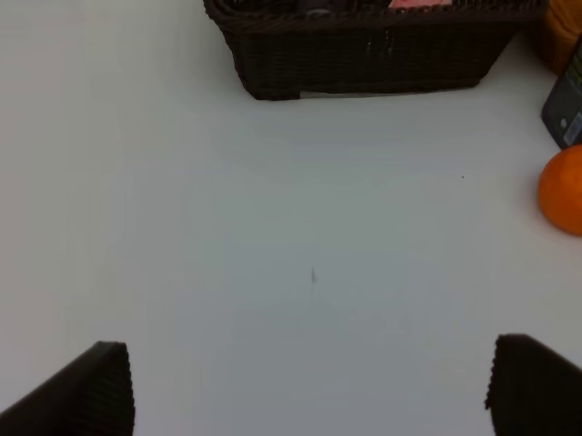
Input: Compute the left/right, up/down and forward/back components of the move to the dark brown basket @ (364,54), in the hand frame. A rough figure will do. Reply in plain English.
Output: Roughly 61 mm right, 18 mm up and 415 mm forward.
